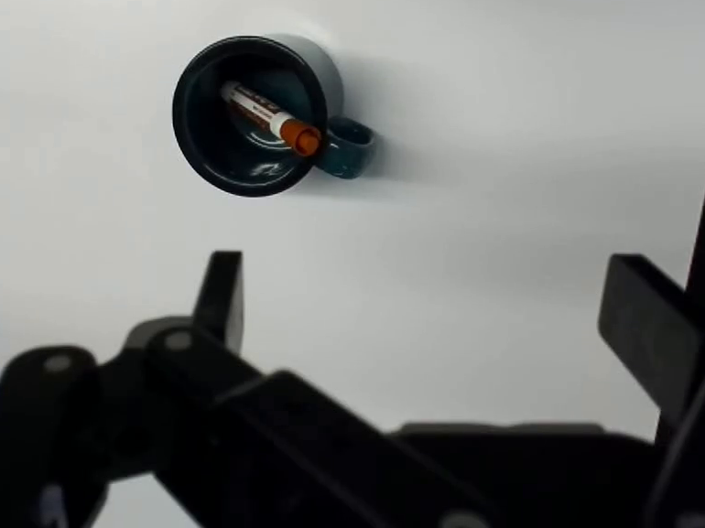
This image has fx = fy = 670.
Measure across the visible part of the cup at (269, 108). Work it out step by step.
True size ≈ 9.7 cm
Opposite edges: (255, 35), (286, 189)
Size in the image = √((286 - 255)² + (189 - 35)²) = 157 px
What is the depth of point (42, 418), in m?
0.094
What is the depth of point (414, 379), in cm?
56.2
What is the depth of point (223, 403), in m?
0.093
